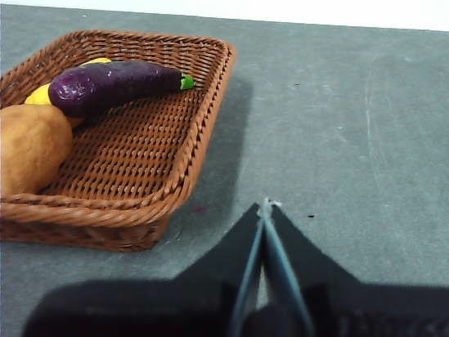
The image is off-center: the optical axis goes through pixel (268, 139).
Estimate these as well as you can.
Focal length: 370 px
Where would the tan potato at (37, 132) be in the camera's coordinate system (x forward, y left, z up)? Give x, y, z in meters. [0.242, 0.151, 0.004]
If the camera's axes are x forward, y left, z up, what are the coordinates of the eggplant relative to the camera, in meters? [0.283, 0.138, 0.038]
